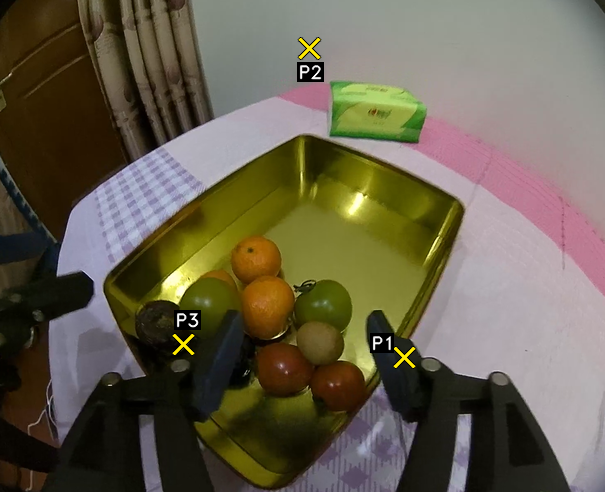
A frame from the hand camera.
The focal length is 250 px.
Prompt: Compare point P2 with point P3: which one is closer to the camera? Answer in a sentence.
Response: Point P3 is closer to the camera.

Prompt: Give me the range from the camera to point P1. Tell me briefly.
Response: 7.7 centimeters.

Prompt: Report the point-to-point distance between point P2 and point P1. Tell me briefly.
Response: Just about 63.7 centimeters.

